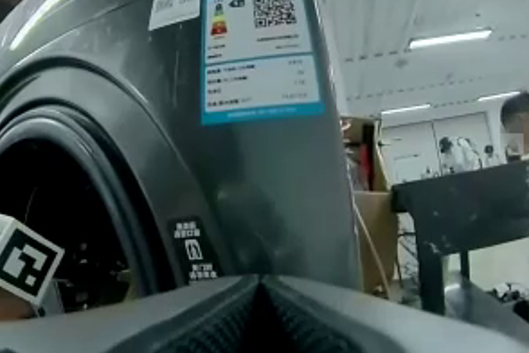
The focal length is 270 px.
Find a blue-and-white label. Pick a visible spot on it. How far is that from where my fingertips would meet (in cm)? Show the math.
Where the fingertips would meet: at (242, 273), depth ~ 10.7 cm
Blue-and-white label: at (260, 42), depth ~ 15.5 cm
Forward = object depth - fingertip depth = 15.5 - 10.7 = 4.8 cm
Right of the fingertips ~ 0.7 cm
Down from the fingertips ~ -11.4 cm
Total distance = sqrt(forward**2 + right**2 + down**2) = sqrt(4.8**2 + 0.7**2 + (-11.4)**2) = 12.4 cm
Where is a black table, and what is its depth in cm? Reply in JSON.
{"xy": [504, 202], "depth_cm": 41.0}
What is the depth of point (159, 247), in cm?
15.9
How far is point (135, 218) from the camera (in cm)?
16.5
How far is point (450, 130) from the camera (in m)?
4.981
